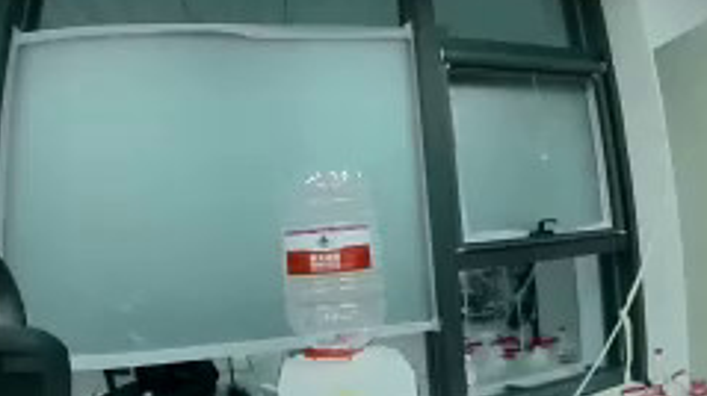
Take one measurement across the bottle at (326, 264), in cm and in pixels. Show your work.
True size ≈ 20.4 cm
Endpoints: (285, 264), (377, 264)
Size in pixels = 377 - 285 = 92 px
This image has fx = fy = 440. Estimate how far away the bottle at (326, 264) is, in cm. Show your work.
Depth = focal length * true size / size in pixels = 440 * 20.4 / 92 = 97.6 cm
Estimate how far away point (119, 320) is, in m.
1.340
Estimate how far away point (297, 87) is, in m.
1.612
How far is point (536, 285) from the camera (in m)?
2.065
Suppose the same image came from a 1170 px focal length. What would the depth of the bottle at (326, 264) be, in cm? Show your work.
Depth = focal length * true size / size in pixels = 1170 * 20.4 / 92 = 259.4 cm
